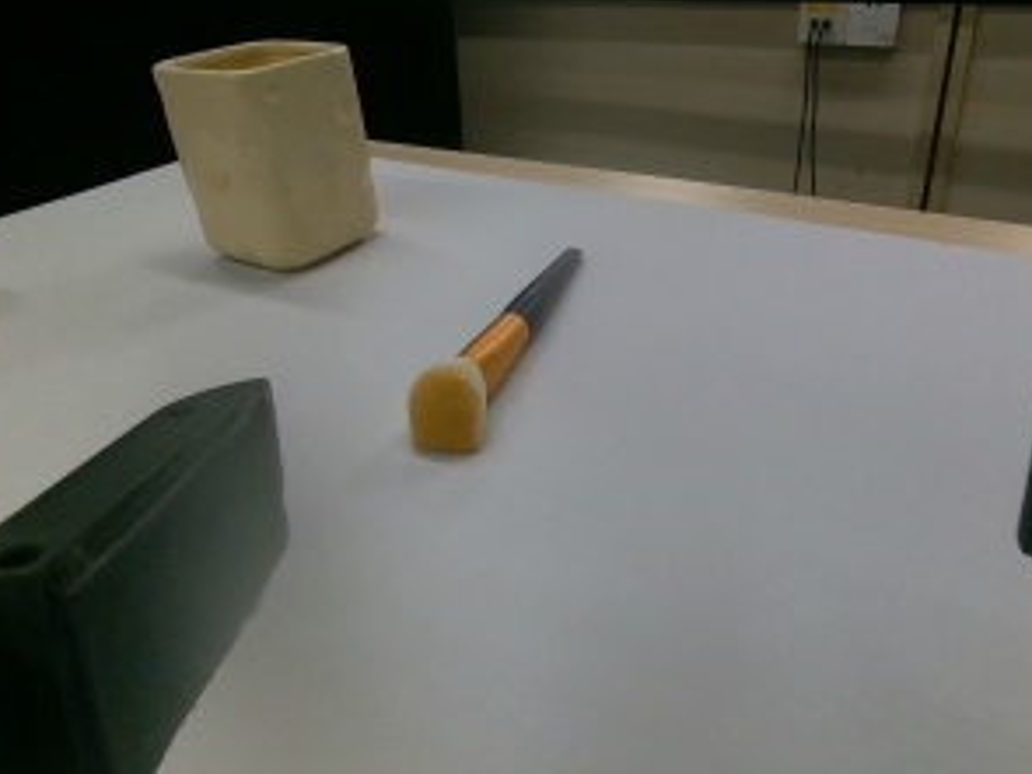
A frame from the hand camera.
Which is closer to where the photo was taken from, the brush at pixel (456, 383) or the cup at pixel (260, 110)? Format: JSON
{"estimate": "brush"}
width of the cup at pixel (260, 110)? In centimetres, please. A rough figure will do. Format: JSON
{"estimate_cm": 10}
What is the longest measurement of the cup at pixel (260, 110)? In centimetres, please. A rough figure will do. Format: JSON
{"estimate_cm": 13}
